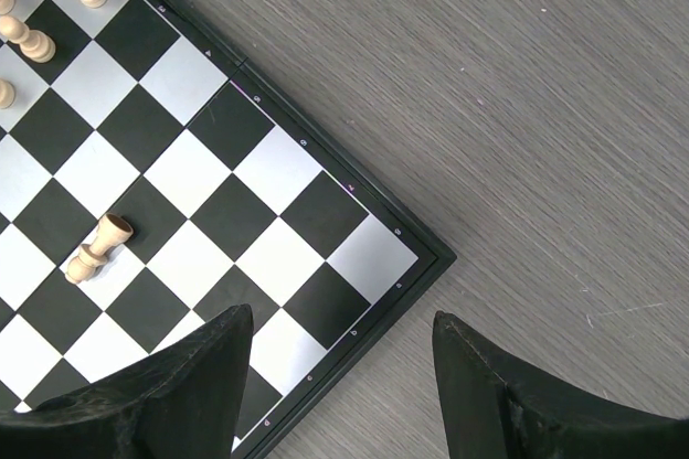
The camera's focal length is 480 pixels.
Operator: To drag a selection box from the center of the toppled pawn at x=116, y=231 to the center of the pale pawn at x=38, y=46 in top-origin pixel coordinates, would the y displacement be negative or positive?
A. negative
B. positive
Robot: A
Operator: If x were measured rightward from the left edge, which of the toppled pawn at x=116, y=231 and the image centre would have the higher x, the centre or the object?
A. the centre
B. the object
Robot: A
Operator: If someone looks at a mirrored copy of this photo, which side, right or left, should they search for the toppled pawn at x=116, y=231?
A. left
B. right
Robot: B
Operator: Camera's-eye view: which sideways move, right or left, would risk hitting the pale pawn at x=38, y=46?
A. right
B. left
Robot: B
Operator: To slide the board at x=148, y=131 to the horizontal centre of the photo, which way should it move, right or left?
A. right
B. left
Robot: A
